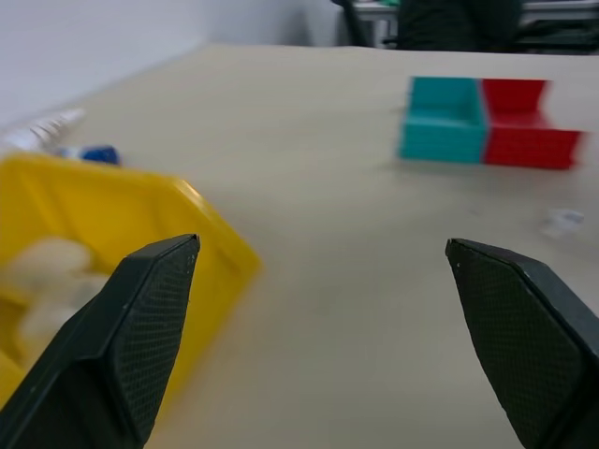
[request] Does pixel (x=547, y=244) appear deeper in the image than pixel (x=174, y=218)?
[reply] Yes.
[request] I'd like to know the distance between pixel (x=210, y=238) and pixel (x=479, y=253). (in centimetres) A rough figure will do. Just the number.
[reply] 15
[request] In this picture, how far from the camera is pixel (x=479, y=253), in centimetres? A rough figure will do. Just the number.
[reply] 8
